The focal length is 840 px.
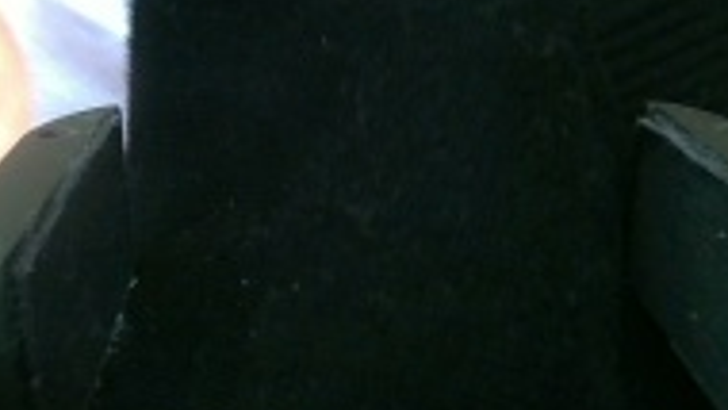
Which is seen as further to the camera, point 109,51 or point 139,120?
point 109,51

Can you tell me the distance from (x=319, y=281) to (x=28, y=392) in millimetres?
34

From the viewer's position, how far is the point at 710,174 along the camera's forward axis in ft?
0.269

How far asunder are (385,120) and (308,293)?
2.1cm

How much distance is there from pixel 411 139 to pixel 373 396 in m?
0.026

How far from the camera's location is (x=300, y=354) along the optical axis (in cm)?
8.8

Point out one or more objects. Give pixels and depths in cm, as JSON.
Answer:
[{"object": "black sock", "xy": [365, 239], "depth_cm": 8.7}]

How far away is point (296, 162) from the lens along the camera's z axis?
92 millimetres

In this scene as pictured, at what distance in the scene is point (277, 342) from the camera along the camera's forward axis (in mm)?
91

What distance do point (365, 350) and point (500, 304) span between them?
0.046ft

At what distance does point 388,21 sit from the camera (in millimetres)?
88

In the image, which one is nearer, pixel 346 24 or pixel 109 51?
pixel 346 24

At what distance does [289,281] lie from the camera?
0.095 m

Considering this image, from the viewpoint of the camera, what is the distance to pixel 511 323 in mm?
83

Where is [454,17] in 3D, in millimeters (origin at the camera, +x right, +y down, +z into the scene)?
(9, -19, 85)

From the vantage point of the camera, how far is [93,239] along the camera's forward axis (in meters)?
0.085

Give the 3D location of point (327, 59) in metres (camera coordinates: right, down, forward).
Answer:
(-0.004, -0.016, 0.090)
